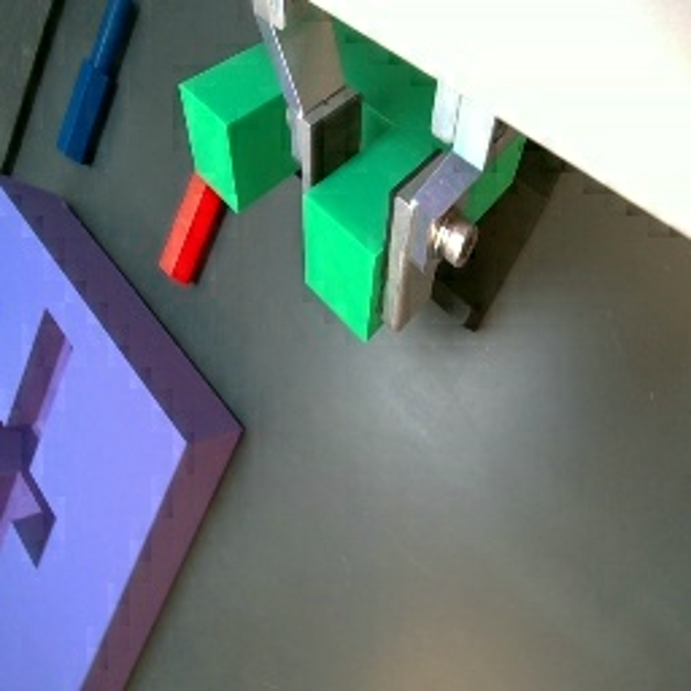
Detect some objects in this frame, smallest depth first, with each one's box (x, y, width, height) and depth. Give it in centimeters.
1. purple board: [0, 178, 240, 513], 24.5 cm
2. red peg: [159, 173, 68, 110], 26.8 cm
3. blue peg: [57, 0, 81, 165], 31.5 cm

